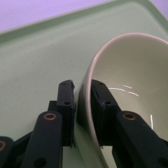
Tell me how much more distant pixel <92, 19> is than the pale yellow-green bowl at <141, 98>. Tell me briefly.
2.7 cm more distance.
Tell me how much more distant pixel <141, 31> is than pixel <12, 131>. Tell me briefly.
13.2 cm more distance.
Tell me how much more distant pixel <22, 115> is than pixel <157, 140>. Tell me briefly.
5.8 cm more distance.
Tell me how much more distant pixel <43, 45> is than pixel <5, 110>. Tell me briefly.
3.9 cm more distance.
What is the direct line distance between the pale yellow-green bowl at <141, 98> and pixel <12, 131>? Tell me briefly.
Just about 13.4 cm.
